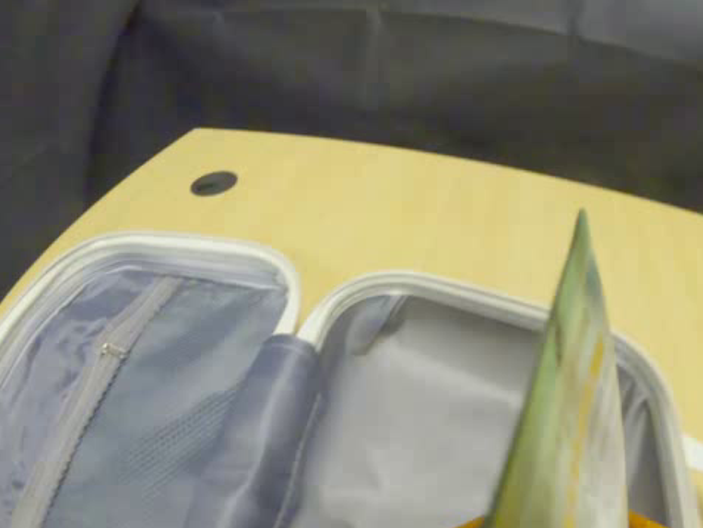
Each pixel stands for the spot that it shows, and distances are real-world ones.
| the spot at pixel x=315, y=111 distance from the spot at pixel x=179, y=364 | 27 in |
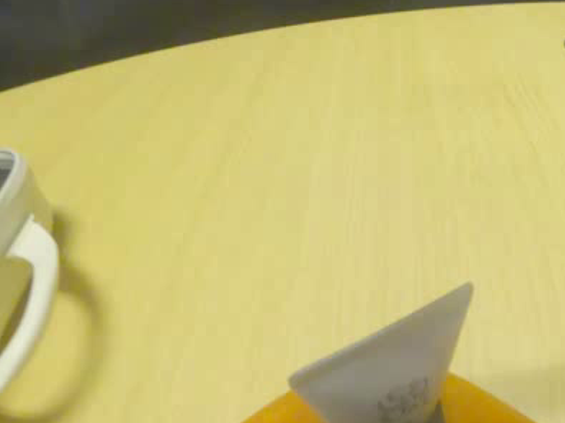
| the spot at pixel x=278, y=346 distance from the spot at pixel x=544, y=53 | 14 in |
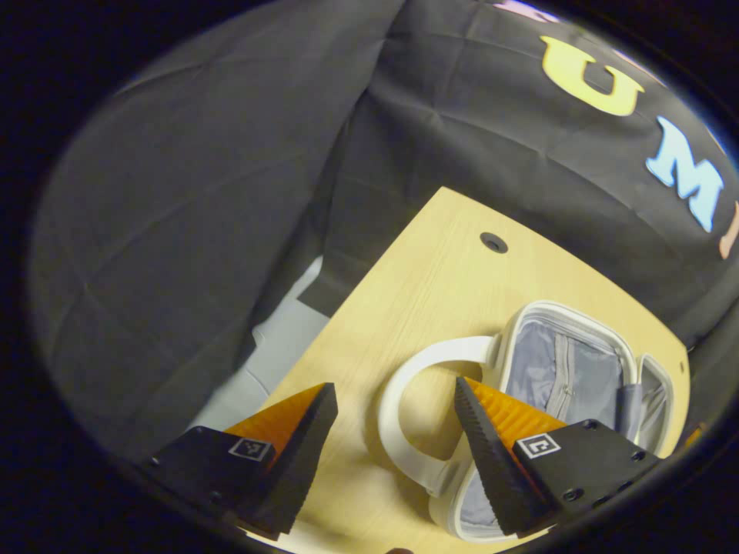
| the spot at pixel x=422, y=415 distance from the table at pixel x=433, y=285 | 7 in |
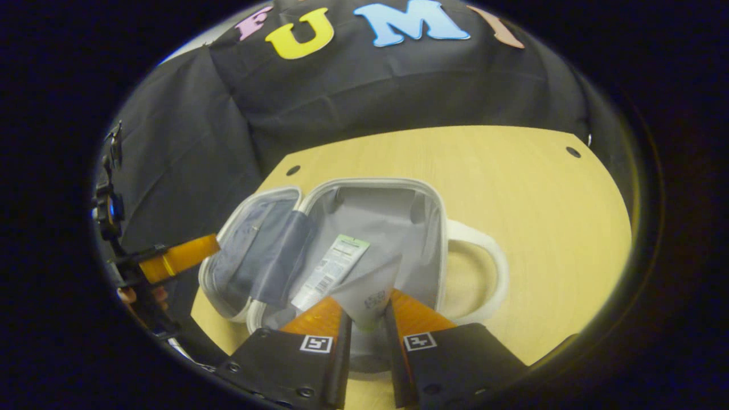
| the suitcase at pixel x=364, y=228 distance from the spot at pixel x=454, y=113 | 23 in |
